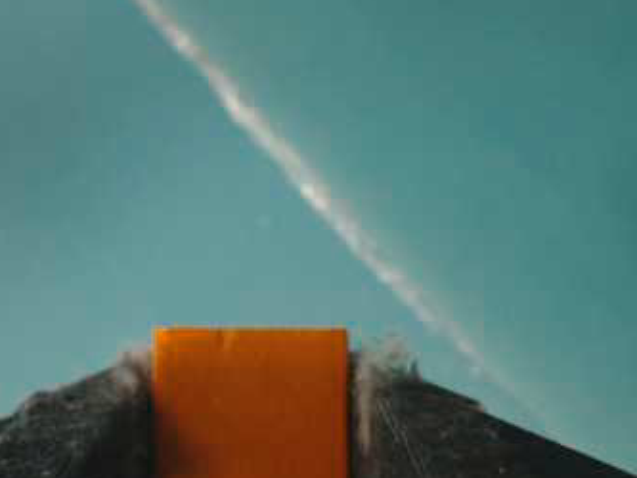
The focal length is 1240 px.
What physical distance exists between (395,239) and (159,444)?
20.3 cm

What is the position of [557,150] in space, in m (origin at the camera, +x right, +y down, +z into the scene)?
(0.062, -0.023, 0.331)

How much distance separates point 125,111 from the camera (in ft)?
1.118

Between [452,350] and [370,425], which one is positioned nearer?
[370,425]

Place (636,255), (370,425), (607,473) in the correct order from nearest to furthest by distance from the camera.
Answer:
(607,473) < (370,425) < (636,255)

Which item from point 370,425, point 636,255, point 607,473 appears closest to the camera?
point 607,473

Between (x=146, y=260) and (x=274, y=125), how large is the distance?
0.051 metres

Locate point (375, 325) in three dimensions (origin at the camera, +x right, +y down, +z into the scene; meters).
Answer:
(0.015, 0.023, 0.332)

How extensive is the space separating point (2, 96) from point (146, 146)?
0.042 metres

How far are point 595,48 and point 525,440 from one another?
0.231 metres

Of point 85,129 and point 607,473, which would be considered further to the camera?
point 85,129

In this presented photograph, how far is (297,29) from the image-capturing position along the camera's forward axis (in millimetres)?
341

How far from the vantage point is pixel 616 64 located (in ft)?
1.080

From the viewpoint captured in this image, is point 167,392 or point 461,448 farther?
point 167,392

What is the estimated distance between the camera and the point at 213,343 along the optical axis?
5.50 inches

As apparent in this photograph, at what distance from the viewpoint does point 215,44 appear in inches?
13.52

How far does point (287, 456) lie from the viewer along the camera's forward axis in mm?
137

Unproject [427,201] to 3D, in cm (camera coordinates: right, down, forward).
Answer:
(2.9, -1.0, 33.6)

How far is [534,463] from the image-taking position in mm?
108

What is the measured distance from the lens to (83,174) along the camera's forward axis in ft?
1.107

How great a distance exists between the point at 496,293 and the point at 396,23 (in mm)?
76

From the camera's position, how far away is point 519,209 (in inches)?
13.09

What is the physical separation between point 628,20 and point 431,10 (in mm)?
51
